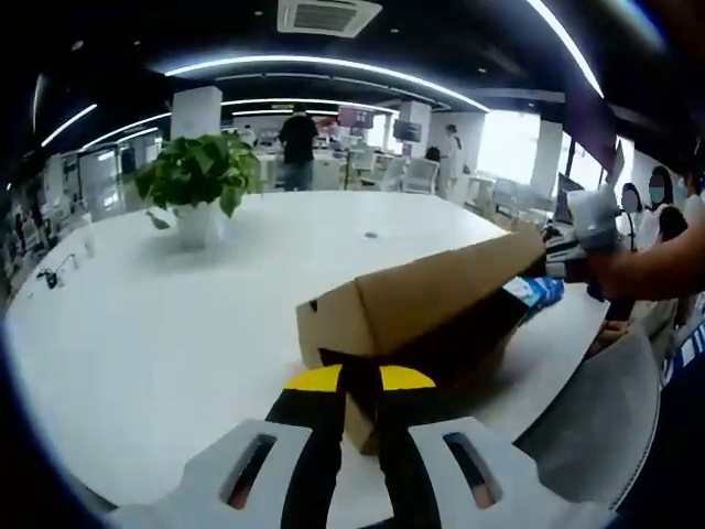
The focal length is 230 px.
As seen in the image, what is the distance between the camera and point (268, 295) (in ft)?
1.28

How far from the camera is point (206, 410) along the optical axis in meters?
0.19

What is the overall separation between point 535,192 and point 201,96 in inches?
290.32

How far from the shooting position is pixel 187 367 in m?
0.23

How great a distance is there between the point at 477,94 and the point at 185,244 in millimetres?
5805

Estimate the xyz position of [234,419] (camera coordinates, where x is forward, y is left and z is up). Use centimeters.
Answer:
(18.8, 14.3, -17.6)

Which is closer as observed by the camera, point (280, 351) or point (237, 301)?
point (280, 351)

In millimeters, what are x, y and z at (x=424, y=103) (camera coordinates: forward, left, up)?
(5308, -1801, 4543)

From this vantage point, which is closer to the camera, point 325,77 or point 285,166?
point 285,166

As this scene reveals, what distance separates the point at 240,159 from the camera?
51.2 cm

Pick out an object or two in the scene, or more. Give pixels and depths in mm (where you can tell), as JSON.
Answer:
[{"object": "potted plant", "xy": [199, 182], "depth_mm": 402}, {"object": "large white table", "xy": [166, 320], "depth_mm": 287}, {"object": "cardboard shoe box", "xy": [424, 320]}, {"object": "lid", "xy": [441, 289]}]

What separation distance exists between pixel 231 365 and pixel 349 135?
369.0 centimetres

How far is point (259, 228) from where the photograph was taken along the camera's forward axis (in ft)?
2.14

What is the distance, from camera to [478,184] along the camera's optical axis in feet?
14.03

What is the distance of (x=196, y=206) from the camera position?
43.9 cm

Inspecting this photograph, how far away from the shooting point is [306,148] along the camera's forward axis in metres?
2.54

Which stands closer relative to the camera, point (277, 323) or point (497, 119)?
point (277, 323)

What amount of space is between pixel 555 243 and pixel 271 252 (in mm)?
578
